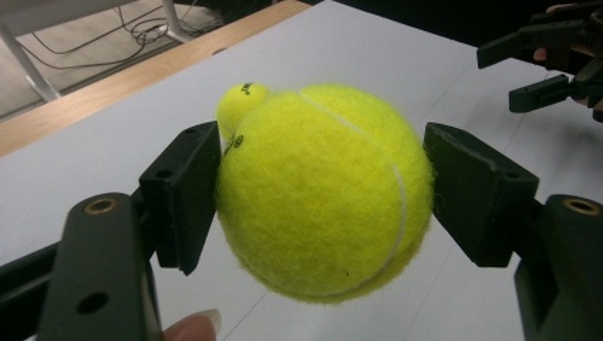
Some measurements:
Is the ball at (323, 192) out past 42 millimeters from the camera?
Yes

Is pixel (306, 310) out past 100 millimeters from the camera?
Yes

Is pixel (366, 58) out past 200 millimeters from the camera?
Yes

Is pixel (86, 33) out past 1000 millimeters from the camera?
Yes

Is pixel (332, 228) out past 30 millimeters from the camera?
Yes

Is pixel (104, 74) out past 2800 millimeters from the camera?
No

